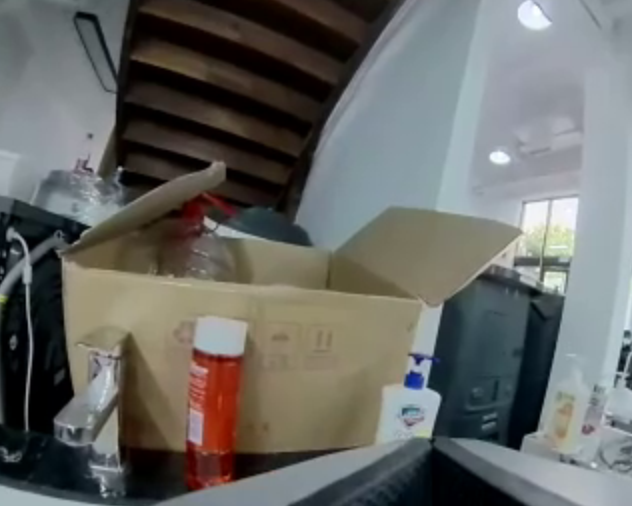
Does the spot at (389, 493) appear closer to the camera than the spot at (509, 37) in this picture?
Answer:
yep
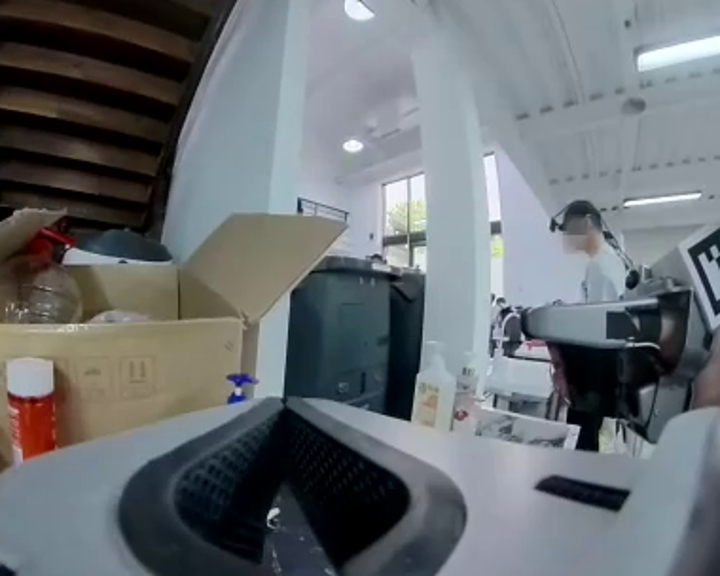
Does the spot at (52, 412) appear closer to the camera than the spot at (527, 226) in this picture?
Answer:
yep
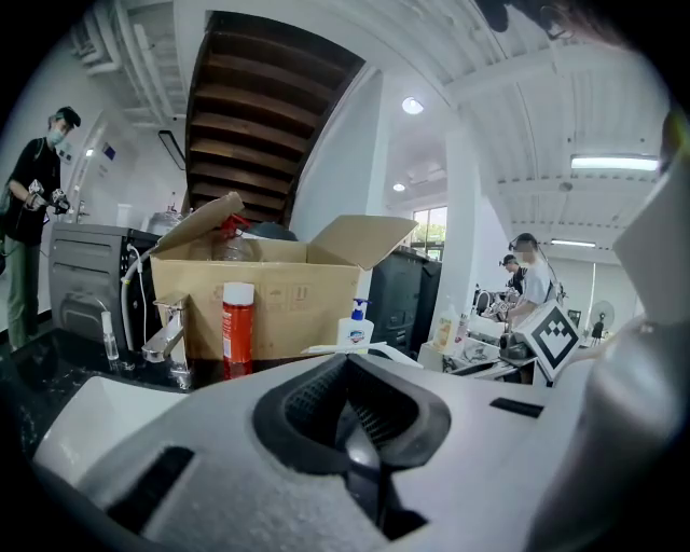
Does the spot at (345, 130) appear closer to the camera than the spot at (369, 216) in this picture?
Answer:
nope
